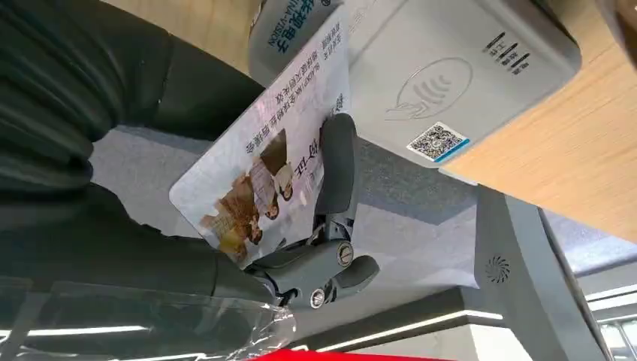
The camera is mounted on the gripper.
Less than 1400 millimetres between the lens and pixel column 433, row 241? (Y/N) N.
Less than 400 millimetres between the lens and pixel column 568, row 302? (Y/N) N.
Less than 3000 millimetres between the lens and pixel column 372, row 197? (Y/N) Y.
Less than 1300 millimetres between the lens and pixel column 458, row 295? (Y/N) N.
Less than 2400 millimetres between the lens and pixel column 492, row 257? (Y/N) Y.
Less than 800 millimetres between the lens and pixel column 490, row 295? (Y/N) N.
